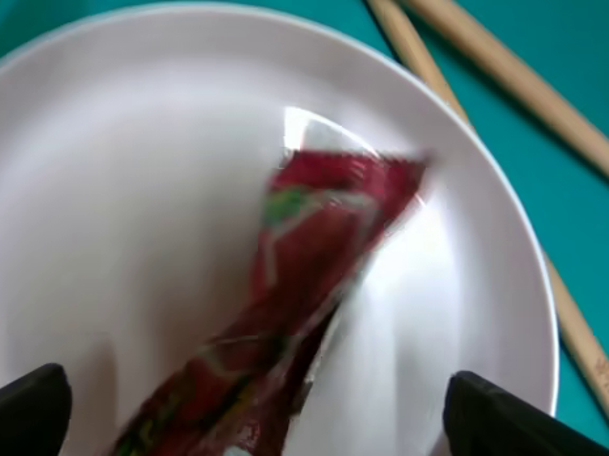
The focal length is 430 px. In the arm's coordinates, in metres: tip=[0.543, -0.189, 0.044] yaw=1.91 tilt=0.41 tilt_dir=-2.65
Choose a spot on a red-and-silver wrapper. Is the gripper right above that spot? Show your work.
Red-and-silver wrapper: pixel (317, 277)
Where the gripper would land: (256, 382)
Offset right in the picture ≈ 0.016 m
Offset up in the picture ≈ 0.023 m
Picture right, in the arm's axes = (cos(yaw), sin(yaw)) = (cos(1.91), sin(1.91)) = (-0.333, 0.943)
Picture up, in the arm's axes = (-sin(yaw), cos(yaw)) = (-0.943, -0.333)
Move = offset right * picture right + offset up * picture up = 0.016 * (-0.333, 0.943) + 0.023 * (-0.943, -0.333) = (-0.027, 0.007) m
Goal = tip + move = (0.543, -0.189) + (-0.027, 0.007) = (0.516, -0.182) m
Distance to move = sqrt((-0.027)^2 + 0.007^2) = 0.028 m
Lined up (within 0.02 m)? 0.028 >= 0.02, so no
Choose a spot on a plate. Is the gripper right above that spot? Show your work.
Plate: pixel (76, 223)
Where the gripper would land: (256, 382)
Offset right in the picture ≈ -0.059 m
Offset up in the picture ≈ 0.035 m
Picture right, in the arm's axes = (cos(yaw), sin(yaw)) = (cos(1.91), sin(1.91)) = (-0.333, 0.943)
Picture up, in the arm's axes = (-sin(yaw), cos(yaw)) = (-0.943, -0.333)
Move = offset right * picture right + offset up * picture up = -0.059 * (-0.333, 0.943) + 0.035 * (-0.943, -0.333) = (-0.013, -0.067) m
Goal = tip + move = (0.543, -0.189) + (-0.013, -0.067) = (0.530, -0.256) m
Distance to move = sqrt((-0.013)^2 + (-0.067)^2) = 0.068 m
Lined up (within 0.02 m)? 0.068 >= 0.02, so no
